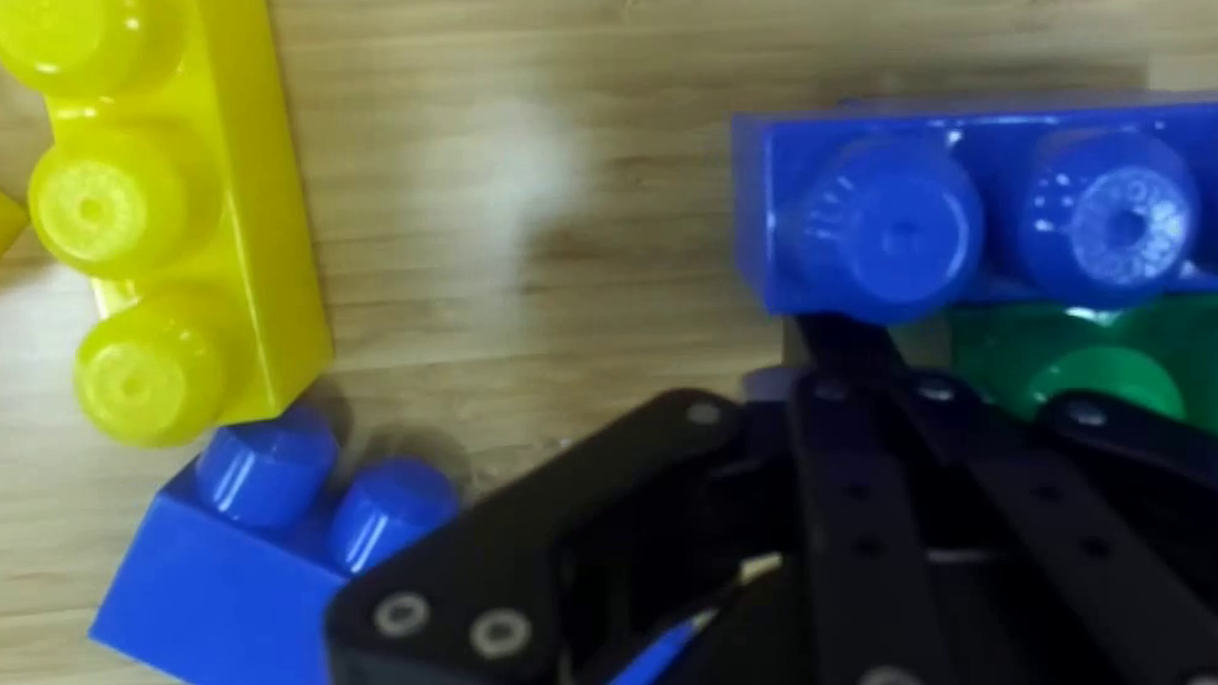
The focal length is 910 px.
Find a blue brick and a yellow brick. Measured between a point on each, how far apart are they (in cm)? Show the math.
Blue brick: pixel (916, 206), depth ~ 13.6 cm
Yellow brick: pixel (124, 14), depth ~ 15.4 cm
Gap in the image plane ~ 13.4 cm
Depth gap = 15.4 - 13.6 = 1.8 cm
Distance = sqrt(gap in the image plane**2 + depth gap**2) = sqrt(13.4**2 + 1.8**2) = 13.5 cm
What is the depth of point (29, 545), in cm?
22.3
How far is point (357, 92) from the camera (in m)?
0.207
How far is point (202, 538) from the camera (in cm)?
19.5
